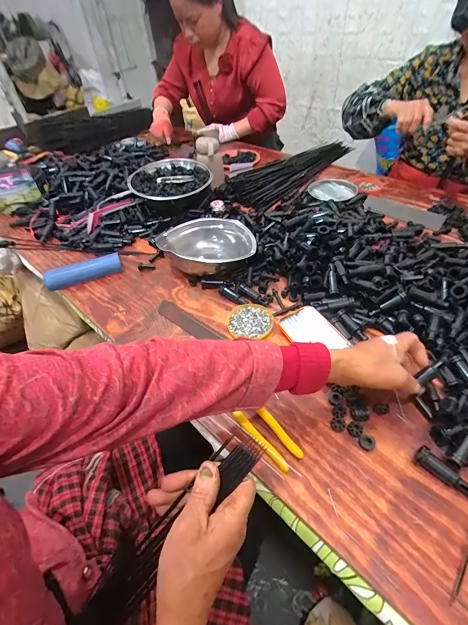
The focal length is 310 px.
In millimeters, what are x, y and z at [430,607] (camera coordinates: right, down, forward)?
(192, 289, 303)

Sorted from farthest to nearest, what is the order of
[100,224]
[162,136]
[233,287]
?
[162,136] → [100,224] → [233,287]

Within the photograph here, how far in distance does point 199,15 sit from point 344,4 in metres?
0.840

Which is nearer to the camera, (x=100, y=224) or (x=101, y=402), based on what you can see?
(x=101, y=402)

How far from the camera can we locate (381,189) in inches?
35.60

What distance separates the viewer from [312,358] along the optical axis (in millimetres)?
355

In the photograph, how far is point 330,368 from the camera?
36.7 cm

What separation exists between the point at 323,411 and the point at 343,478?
0.289ft

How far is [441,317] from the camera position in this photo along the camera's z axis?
513 mm

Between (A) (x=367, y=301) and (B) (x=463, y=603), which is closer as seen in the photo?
(B) (x=463, y=603)

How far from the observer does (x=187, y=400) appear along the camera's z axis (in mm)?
318

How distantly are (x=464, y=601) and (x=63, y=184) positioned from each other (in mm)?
1165

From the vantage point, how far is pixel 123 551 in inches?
17.16

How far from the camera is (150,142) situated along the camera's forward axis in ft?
4.237

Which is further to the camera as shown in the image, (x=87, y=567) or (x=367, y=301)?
(x=367, y=301)

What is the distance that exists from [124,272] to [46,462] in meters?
0.502

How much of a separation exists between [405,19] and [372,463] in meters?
1.874

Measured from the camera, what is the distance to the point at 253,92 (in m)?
1.260

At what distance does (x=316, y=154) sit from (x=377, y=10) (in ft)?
2.973

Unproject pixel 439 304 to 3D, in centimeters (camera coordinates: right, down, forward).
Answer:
(34.8, -1.4, 52.5)

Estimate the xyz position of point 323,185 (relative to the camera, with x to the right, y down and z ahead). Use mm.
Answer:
(271, -384, 935)

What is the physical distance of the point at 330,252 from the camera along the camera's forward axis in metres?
0.644

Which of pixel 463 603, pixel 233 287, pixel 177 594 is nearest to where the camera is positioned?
pixel 177 594
